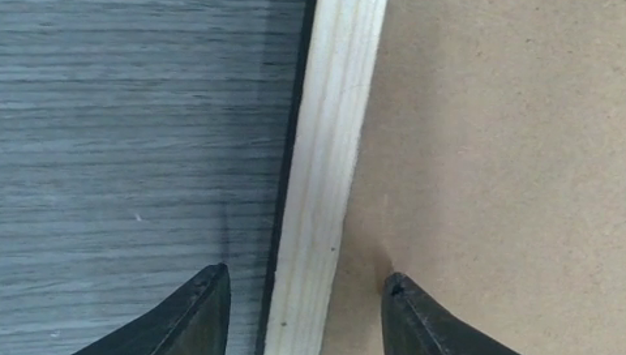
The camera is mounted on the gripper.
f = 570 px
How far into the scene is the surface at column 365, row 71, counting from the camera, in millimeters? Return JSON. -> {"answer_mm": 126}
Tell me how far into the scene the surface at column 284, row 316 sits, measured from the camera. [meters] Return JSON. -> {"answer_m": 0.140}
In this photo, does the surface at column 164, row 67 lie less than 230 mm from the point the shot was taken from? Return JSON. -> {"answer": true}
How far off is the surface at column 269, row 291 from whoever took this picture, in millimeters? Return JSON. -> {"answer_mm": 145}
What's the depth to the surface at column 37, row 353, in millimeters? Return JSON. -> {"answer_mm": 156}
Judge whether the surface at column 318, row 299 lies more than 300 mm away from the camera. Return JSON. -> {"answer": false}
